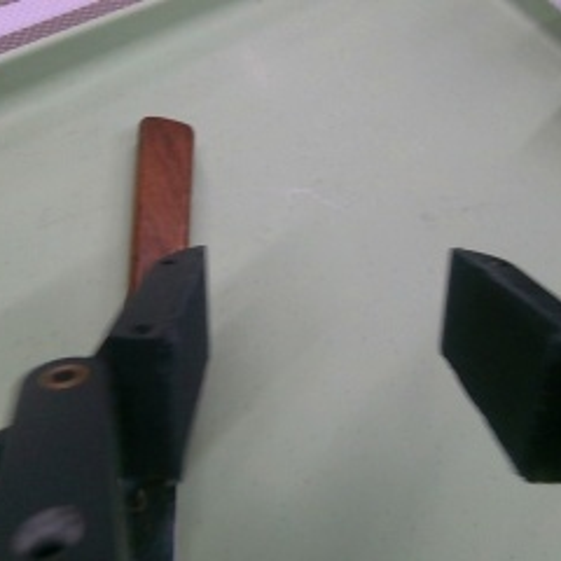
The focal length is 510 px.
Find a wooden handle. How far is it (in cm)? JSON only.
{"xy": [167, 192], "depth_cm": 14.3}
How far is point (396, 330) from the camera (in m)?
0.15
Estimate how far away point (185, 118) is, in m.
0.17
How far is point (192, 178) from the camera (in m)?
0.16
